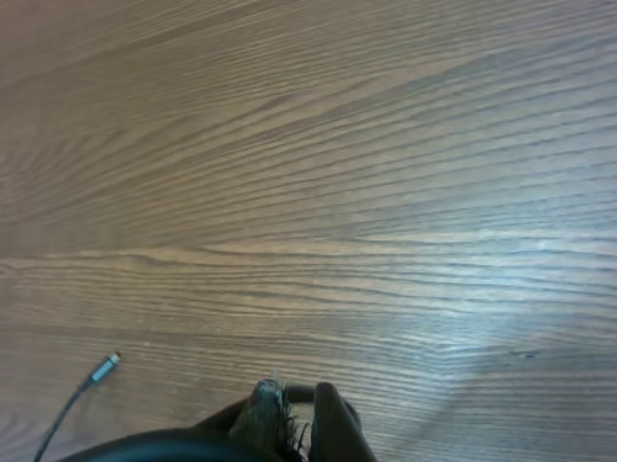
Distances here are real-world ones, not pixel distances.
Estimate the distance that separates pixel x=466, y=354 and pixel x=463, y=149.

Approx. 13.4 centimeters.

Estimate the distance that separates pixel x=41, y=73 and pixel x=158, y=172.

Approx. 23.2 centimeters.

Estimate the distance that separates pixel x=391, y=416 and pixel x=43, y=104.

Approx. 49.0 centimeters.

